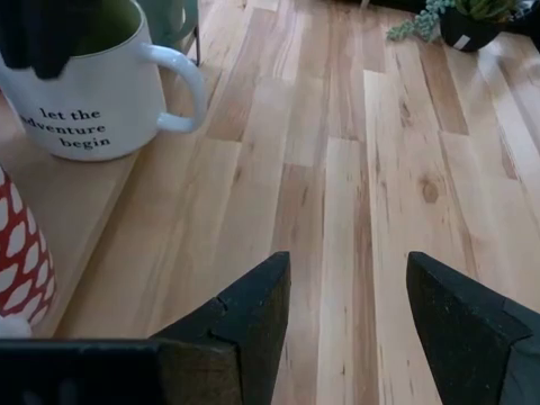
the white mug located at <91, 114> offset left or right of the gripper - left: 0.159 metres
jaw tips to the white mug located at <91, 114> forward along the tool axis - 0.143 metres
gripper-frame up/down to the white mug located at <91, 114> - up: 0.031 metres
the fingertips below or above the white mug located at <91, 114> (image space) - below
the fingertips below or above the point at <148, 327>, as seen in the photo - above
